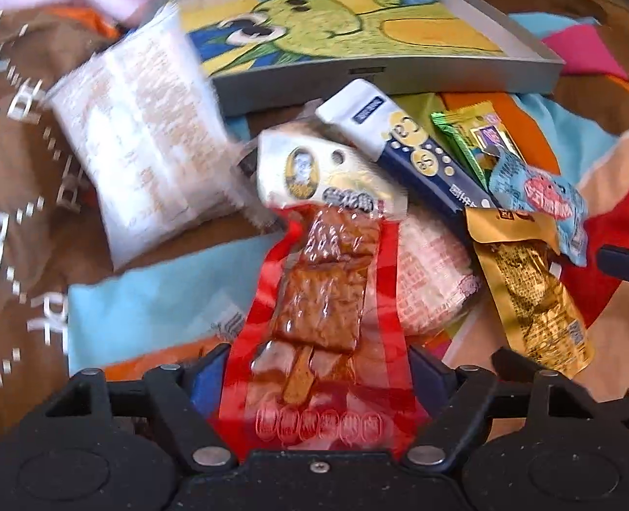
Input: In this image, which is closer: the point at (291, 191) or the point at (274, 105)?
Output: The nearer one is the point at (291, 191).
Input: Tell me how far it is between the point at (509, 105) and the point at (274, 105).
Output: 17.8 cm or so.
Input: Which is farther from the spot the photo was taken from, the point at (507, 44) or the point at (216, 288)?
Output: It's the point at (507, 44).
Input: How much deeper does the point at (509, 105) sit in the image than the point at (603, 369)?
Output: Close to 9.1 cm.
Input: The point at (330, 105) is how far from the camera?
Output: About 17.9 cm from the camera.
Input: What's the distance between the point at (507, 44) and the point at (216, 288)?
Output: Best guess: 34.1 cm.
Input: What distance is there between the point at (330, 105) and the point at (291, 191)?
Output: Best guess: 5.4 cm.
